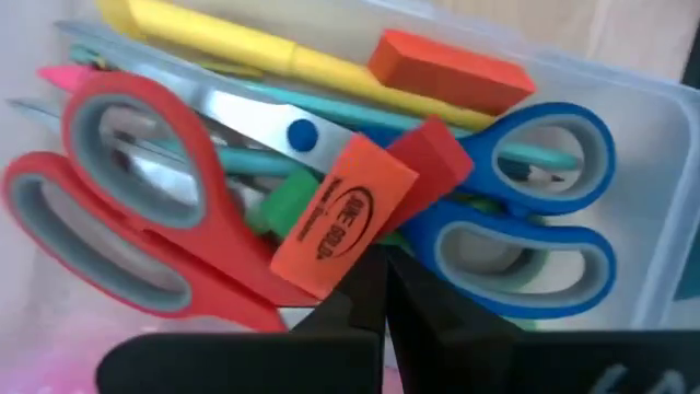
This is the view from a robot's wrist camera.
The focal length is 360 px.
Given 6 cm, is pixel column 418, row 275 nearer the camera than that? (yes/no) no
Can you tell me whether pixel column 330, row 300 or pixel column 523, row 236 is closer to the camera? pixel column 330, row 300
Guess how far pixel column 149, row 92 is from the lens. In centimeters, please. approximately 9.1 cm
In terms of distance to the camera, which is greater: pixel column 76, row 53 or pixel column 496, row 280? pixel column 496, row 280
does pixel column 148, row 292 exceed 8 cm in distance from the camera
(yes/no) yes
